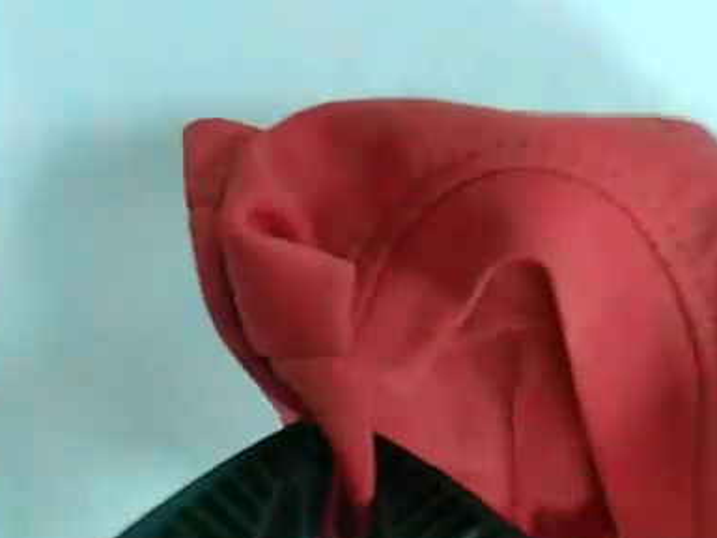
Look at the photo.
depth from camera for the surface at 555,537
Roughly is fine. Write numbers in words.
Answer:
One hundred sixty-three millimetres.
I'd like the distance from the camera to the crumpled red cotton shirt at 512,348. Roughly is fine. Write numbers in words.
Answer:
One hundred sixty-three millimetres.
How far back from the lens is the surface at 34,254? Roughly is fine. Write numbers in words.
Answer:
One hundred seventy-nine millimetres.
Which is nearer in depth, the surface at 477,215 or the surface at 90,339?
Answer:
The surface at 477,215.
